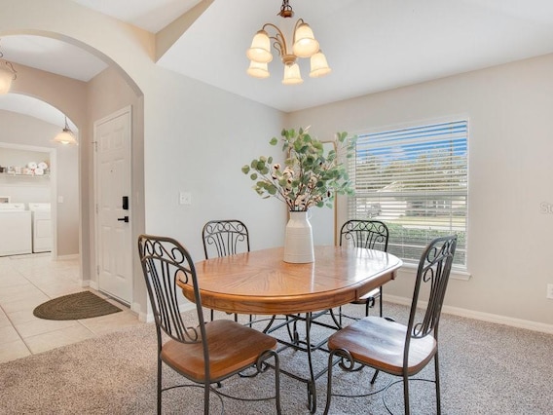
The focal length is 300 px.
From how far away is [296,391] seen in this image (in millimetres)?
1813

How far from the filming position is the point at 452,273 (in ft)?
9.74

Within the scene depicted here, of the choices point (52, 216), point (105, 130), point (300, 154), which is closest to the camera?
point (300, 154)

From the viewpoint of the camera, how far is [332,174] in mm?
1769

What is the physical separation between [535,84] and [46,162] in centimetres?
894

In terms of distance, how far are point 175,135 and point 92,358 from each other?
2.01 meters

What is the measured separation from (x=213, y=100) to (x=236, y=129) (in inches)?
16.3

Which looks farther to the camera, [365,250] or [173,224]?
[173,224]

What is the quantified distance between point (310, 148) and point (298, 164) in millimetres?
115

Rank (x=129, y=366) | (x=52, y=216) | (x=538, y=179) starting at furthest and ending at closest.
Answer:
(x=52, y=216), (x=538, y=179), (x=129, y=366)

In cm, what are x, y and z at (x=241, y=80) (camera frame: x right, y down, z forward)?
(-38, -142, 342)

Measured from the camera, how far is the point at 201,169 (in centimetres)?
332

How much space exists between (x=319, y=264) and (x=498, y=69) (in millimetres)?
2535

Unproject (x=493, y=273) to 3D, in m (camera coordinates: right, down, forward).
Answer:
(2.02, 0.61, 2.76)

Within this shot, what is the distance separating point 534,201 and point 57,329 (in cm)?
430

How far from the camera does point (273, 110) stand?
165 inches

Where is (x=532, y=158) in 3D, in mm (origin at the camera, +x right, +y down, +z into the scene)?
(2221, -426, 2552)

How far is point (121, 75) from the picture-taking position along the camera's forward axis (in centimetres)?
283

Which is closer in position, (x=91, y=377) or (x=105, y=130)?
(x=91, y=377)

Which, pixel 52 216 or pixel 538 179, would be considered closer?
pixel 538 179

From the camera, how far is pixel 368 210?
11.9 ft

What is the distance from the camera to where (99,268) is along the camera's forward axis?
3.86 m

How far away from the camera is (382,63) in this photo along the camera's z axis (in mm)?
2928
